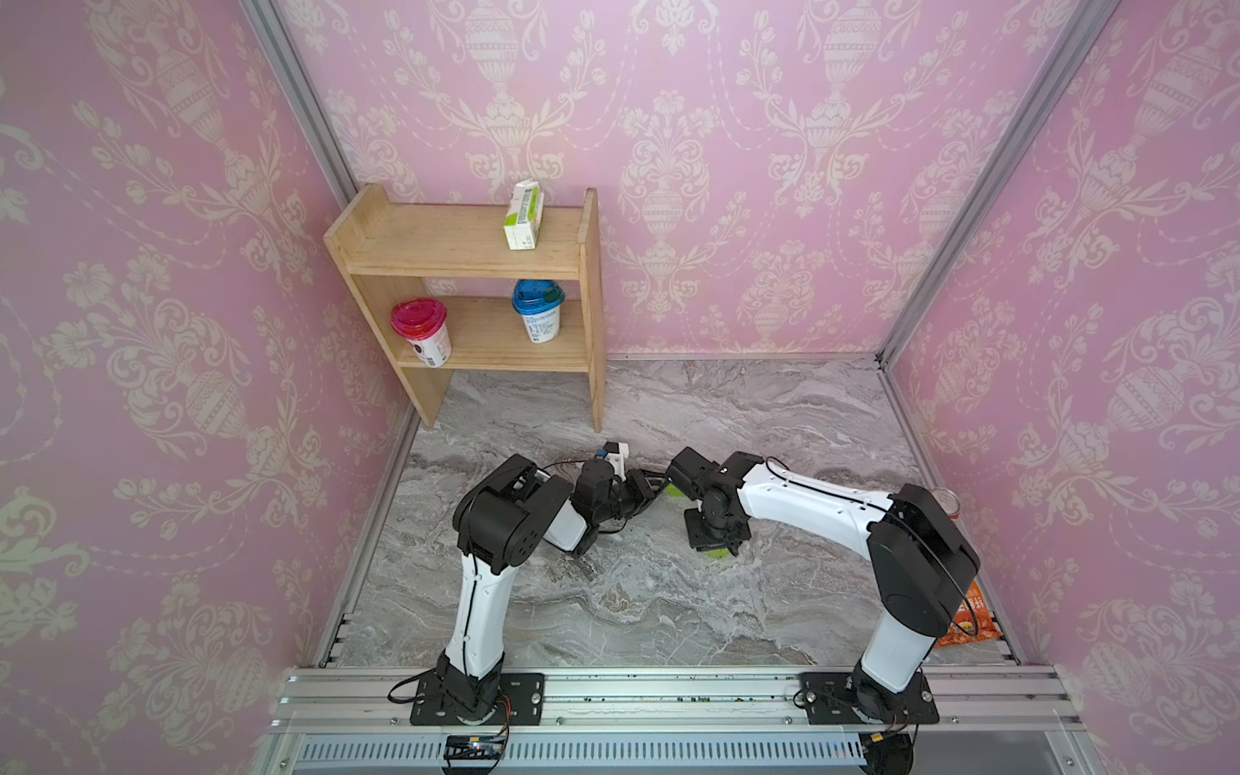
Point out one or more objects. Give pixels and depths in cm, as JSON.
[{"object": "blue lid cup", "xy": [538, 301], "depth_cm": 88.9}, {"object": "white green carton box", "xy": [521, 221], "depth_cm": 76.5}, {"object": "wooden shelf unit", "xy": [441, 289], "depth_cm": 110.6}, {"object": "aluminium base rail", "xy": [663, 720], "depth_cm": 74.3}, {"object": "red cola can", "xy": [949, 503], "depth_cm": 84.5}, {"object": "pink lid cup", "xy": [422, 321], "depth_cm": 84.2}]
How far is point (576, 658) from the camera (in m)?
0.797
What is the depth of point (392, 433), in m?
1.117
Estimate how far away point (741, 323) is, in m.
1.186
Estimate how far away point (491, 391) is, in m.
1.166
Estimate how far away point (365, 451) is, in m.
1.001
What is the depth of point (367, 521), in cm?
100.0
